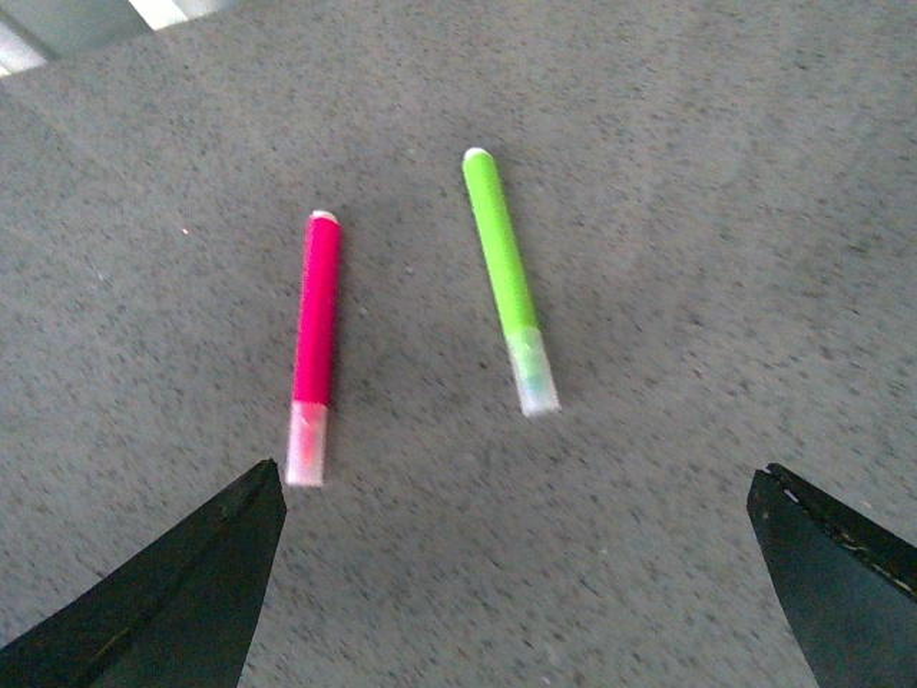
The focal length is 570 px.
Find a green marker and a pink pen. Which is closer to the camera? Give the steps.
Green marker: at (536, 390), depth ~ 23.9 cm
Pink pen: at (323, 230), depth ~ 28.1 cm
Comparison: 23.9 < 28.1
Closer: green marker
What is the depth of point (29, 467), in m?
0.286
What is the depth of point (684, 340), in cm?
23.9
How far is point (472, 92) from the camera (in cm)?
30.7
